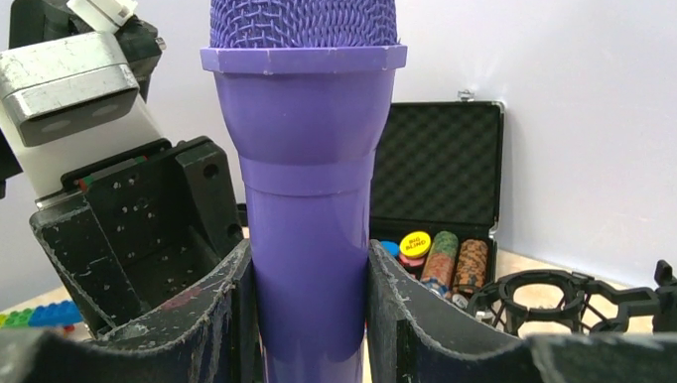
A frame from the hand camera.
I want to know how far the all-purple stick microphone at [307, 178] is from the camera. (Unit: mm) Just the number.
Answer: 98
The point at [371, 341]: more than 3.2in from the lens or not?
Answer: Yes
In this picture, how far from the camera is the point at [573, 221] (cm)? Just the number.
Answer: 65.6
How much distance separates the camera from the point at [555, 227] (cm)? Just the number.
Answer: 67.7
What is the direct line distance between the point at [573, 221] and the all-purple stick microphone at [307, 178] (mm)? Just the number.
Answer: 666
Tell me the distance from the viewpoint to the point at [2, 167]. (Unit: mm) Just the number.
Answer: 239
